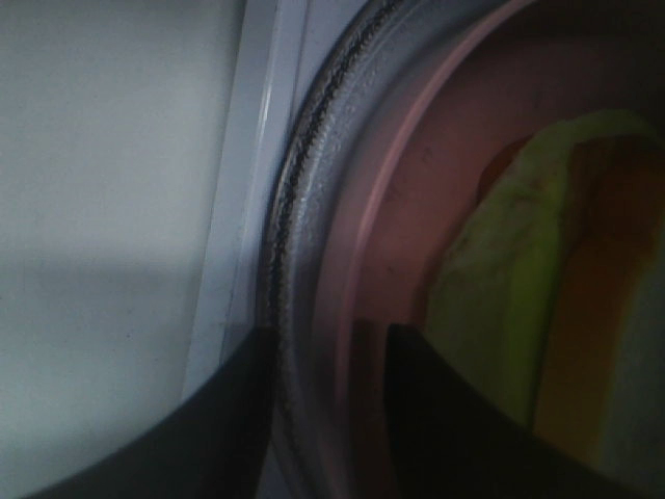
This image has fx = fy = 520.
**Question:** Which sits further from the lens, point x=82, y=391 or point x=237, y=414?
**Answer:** Point x=82, y=391

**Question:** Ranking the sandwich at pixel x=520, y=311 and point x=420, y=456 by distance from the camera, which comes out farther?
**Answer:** The sandwich at pixel x=520, y=311

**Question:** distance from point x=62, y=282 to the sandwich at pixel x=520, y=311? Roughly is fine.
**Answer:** About 6 inches

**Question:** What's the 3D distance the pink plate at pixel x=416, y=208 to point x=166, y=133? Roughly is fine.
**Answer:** About 3 inches

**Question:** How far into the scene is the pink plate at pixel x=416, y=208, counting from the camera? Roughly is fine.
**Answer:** About 6 inches

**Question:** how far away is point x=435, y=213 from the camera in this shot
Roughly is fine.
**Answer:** About 6 inches

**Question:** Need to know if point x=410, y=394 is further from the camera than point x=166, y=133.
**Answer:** No

